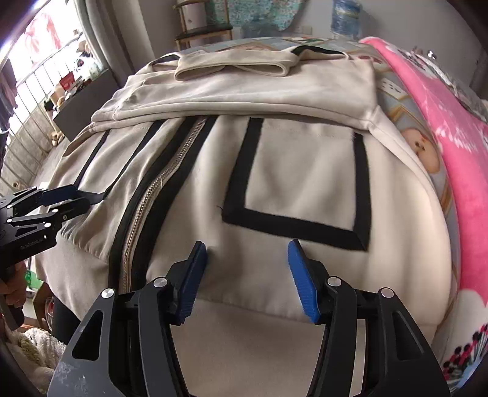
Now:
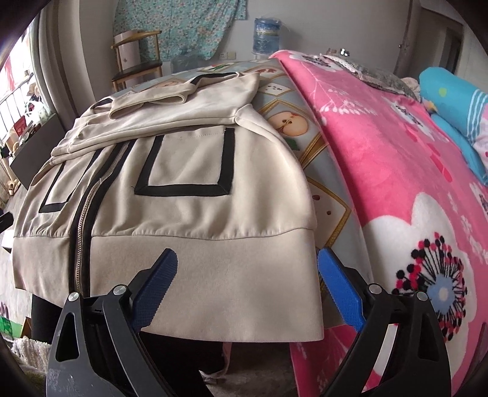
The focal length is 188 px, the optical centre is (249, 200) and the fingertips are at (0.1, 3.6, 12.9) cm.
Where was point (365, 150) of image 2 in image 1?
[477, 206]
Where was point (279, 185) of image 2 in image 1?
[424, 250]
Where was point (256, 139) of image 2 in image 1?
[395, 165]
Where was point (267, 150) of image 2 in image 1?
[409, 188]
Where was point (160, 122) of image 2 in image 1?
[261, 99]
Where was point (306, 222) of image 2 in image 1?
[444, 313]
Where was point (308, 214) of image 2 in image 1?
[447, 302]
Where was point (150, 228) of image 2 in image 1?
[257, 298]
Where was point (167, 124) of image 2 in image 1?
[272, 105]
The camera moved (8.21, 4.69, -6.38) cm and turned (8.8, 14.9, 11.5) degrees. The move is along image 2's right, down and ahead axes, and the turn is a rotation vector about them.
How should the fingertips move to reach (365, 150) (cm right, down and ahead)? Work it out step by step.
Same point in image 1: (477, 206)
Lens distortion: too large to triangulate
Estimated depth ≈ 23.2 cm
Right of the camera ≈ 17.2 cm
Down from the camera ≈ -7.4 cm
Offset = (right, down, depth) - fingertips = (17.2, -7.4, 23.2) - (0.1, 3.6, 12.9) = (17.1, -11.0, 10.3) cm
Would the fingertips close on that exact spot? no
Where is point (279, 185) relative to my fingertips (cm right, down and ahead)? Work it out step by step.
Same point in image 1: (424, 250)
Lens distortion: too large to triangulate
Estimated depth ≈ 17.7 cm
Right of the camera = (x - centre x) * depth / focal length = (279 - 249) * 17.7 / 188 = 2.8 cm
Down from the camera = (y - centre y) * depth / focal length = (185 - 200) * 17.7 / 188 = -1.4 cm
Offset = (right, down, depth) - fingertips = (2.8, -1.4, 17.7) - (0.1, 3.6, 12.9) = (2.7, -5.0, 4.8) cm
Would the fingertips close on that exact spot? no
